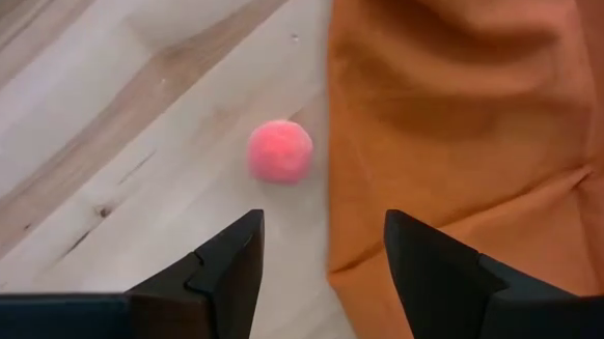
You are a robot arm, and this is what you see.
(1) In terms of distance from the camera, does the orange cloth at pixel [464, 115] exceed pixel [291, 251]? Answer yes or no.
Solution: No.
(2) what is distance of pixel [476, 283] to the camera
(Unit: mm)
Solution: Depth: 62 mm.
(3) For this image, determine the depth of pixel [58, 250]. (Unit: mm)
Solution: It's 180 mm away.
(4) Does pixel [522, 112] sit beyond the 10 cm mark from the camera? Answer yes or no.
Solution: Yes.
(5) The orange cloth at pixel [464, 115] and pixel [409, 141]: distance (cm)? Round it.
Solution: approx 3 cm
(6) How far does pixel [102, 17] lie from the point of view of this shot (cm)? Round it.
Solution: Estimated at 16 cm.
